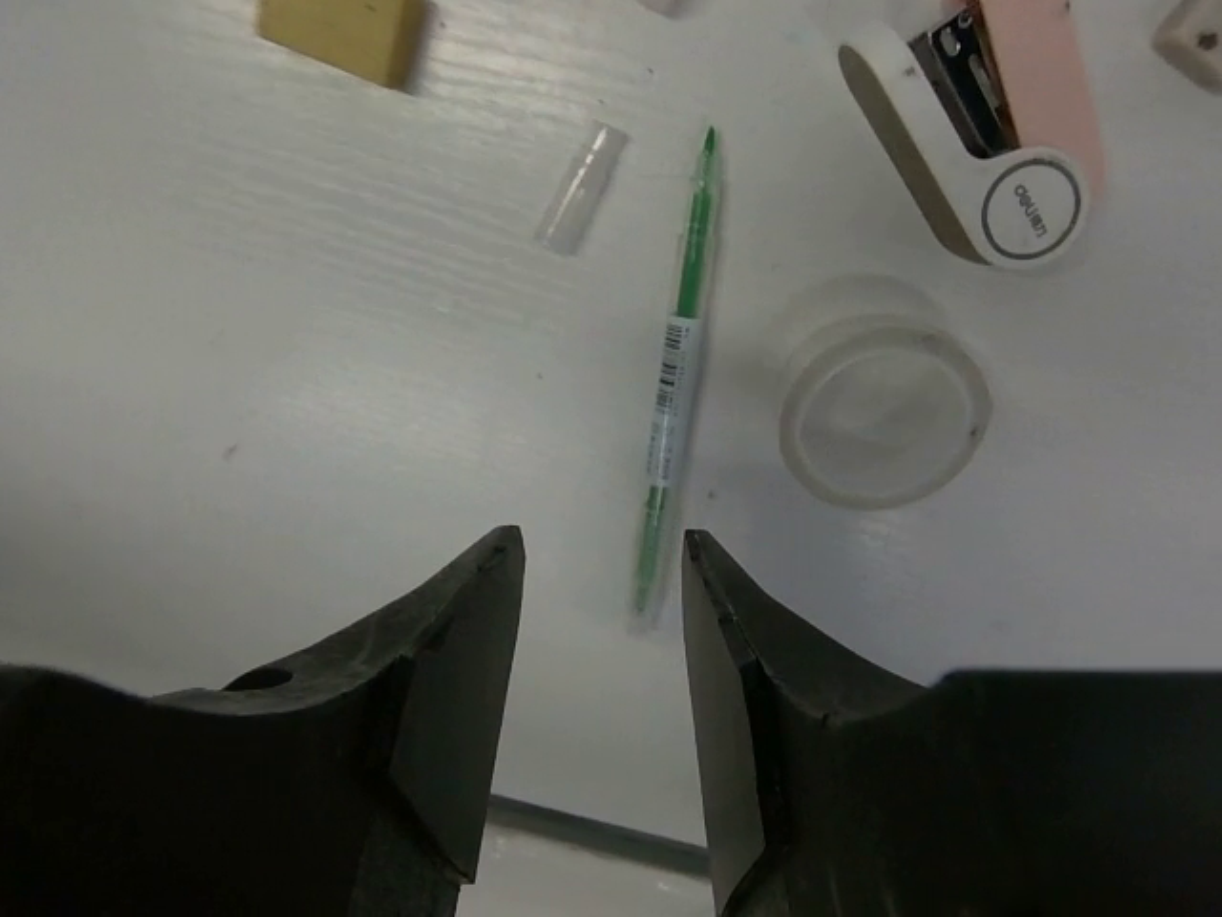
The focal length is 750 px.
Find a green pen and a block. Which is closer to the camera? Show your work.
Green pen: pixel (680, 358), depth ≈ 20.3 cm
Block: pixel (367, 39), depth ≈ 17.1 cm
Compare the depths: 17.1 < 20.3
Closer to the camera: block
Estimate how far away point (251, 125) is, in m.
0.190
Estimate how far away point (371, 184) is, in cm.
19.3
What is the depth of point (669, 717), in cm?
24.9
